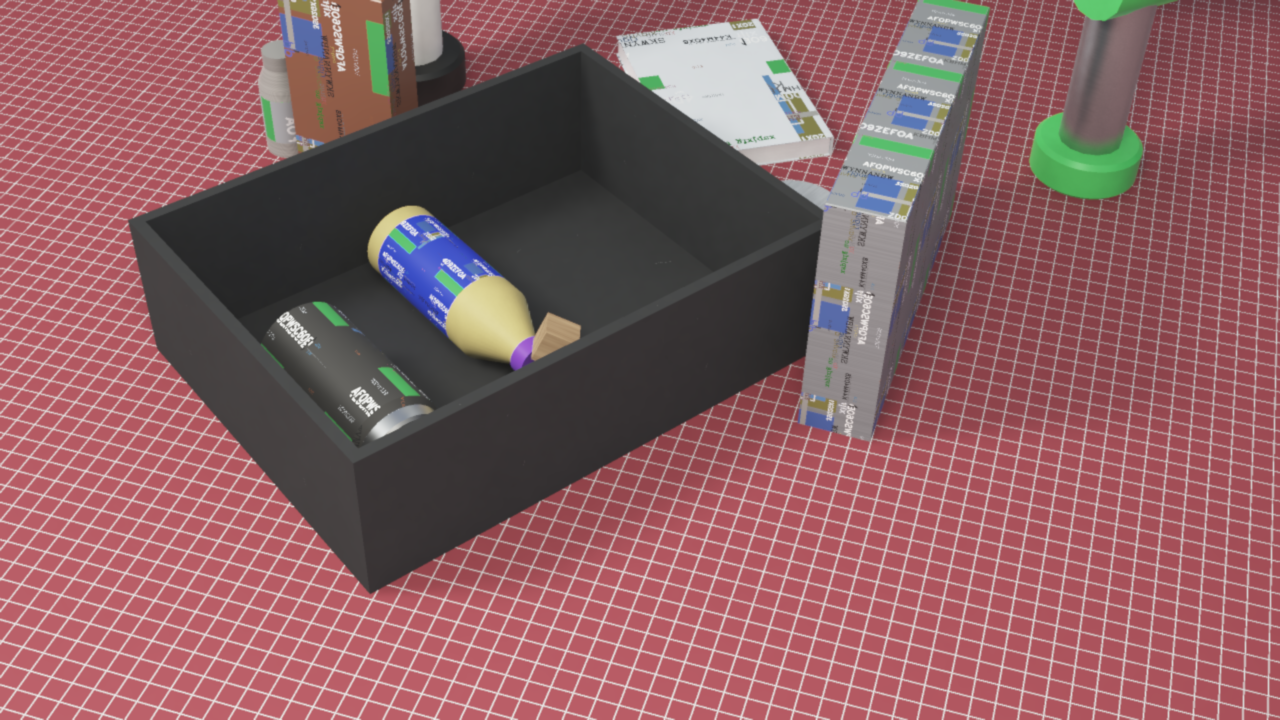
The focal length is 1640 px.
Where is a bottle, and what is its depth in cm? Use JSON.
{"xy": [453, 287], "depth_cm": 120.0}
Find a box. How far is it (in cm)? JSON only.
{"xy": [889, 217], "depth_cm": 104.7}
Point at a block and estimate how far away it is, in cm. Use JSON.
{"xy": [553, 335], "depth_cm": 114.0}
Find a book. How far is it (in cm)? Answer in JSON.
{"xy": [730, 88], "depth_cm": 148.2}
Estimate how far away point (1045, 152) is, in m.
1.40
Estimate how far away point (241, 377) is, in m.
1.09
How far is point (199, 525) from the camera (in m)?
1.10
